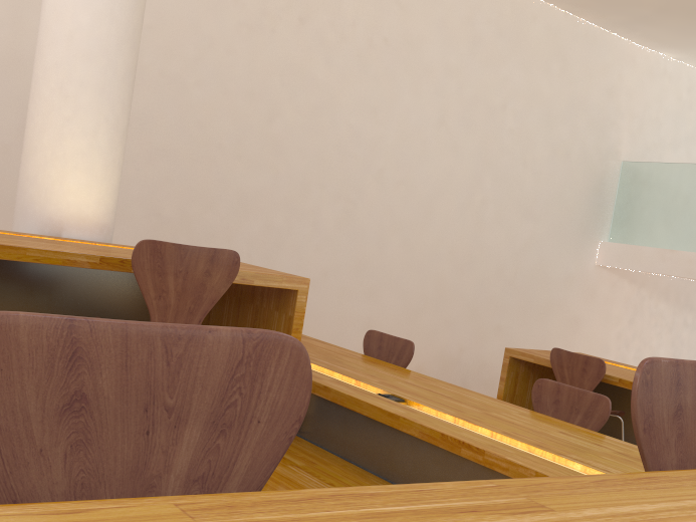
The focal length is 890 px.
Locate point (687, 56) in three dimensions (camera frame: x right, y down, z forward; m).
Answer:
(3.18, -1.92, 8.66)

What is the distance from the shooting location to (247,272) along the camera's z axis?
325cm

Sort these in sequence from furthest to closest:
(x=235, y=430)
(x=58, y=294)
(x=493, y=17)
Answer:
(x=493, y=17), (x=58, y=294), (x=235, y=430)

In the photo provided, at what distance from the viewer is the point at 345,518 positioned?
638mm

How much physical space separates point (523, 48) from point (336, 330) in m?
2.89

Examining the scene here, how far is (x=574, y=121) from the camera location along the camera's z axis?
8.07 m

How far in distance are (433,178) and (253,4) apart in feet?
6.72

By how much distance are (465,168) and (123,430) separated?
6.67 m

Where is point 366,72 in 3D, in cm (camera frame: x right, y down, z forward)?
(13, -139, 662)

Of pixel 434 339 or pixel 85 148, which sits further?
pixel 434 339

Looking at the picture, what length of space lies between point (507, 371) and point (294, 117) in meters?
2.27

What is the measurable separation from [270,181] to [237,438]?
5385 mm

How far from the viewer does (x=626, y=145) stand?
854 cm

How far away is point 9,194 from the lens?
5144mm

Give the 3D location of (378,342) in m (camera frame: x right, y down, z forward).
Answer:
(0.16, 0.43, 4.64)

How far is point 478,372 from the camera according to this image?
7.73 m

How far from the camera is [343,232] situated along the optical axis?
21.9 ft

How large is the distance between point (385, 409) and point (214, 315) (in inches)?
44.4

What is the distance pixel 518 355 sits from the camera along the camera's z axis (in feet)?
18.7

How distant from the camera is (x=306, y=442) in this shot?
3.35 metres

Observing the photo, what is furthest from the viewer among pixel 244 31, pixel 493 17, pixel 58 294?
pixel 493 17

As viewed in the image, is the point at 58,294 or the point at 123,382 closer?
the point at 123,382

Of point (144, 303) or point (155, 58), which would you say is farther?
point (155, 58)
